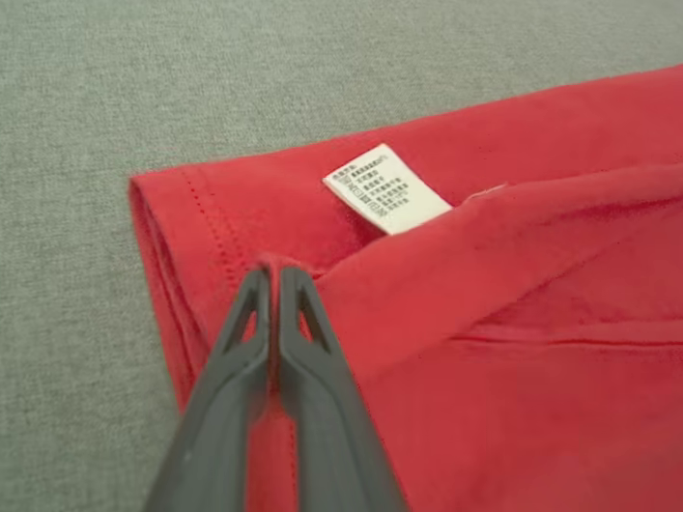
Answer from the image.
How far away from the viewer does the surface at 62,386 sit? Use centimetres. 10.8 cm
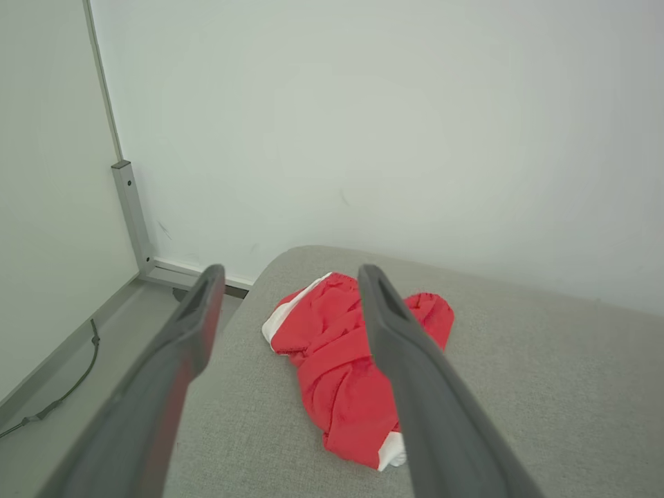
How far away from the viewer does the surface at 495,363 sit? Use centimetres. 38.8 cm
